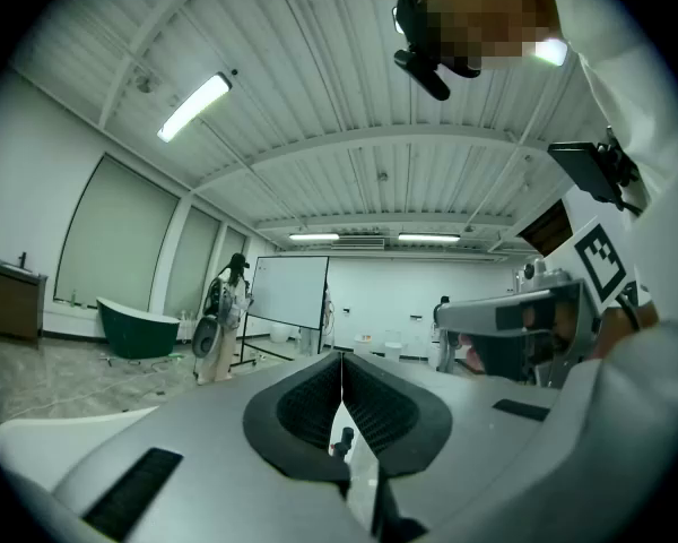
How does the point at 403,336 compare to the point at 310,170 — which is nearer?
the point at 310,170

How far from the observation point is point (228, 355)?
183.7 centimetres

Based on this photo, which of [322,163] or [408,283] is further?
[408,283]

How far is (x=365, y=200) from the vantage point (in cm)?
325.3

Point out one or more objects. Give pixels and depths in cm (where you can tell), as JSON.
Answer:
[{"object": "black tub fitting", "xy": [342, 442]}, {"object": "whiteboard", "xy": [289, 292], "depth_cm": 248.8}]

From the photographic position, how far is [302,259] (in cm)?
256.2

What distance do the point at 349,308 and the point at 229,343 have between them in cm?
347.7

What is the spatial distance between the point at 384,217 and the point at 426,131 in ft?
7.000

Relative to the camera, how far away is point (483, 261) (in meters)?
4.335

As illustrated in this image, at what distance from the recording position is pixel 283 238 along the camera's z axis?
16.027 feet

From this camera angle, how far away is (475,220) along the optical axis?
3.060 metres

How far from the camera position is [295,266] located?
2.566m

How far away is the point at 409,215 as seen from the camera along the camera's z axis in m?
3.458

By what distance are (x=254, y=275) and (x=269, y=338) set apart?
97.70 inches

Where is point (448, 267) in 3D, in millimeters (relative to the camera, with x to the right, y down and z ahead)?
(3238, -118, 4556)

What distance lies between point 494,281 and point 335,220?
504.6 centimetres

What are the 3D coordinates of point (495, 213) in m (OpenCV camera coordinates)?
(3.480, -1.302, 2.884)

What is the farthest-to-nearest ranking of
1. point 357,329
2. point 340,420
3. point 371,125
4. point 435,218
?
point 357,329
point 435,218
point 371,125
point 340,420
